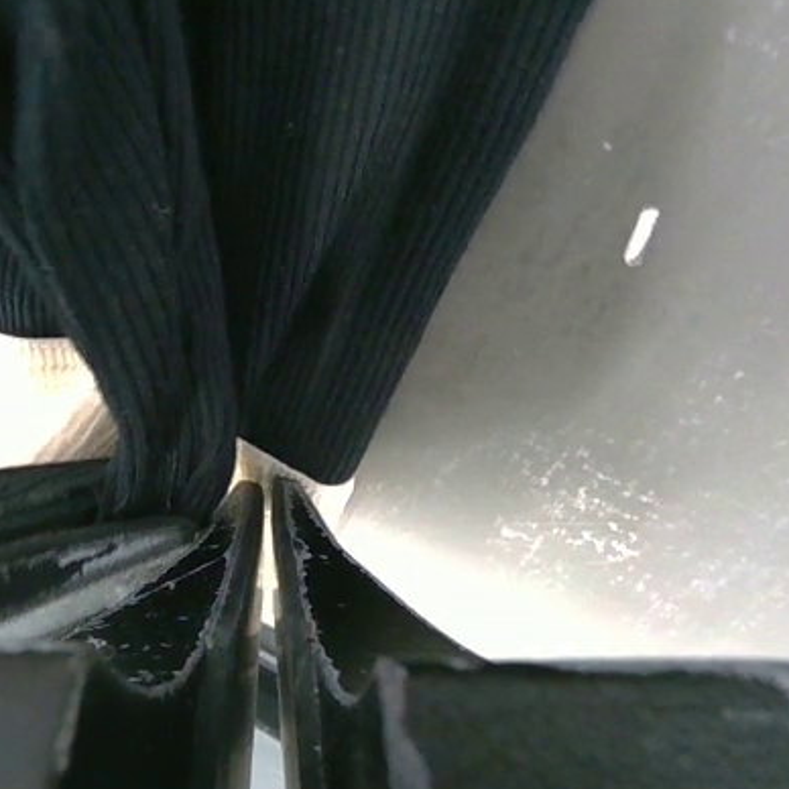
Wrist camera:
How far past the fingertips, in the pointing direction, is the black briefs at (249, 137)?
0.017 m
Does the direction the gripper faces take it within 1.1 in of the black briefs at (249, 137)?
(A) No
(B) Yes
A
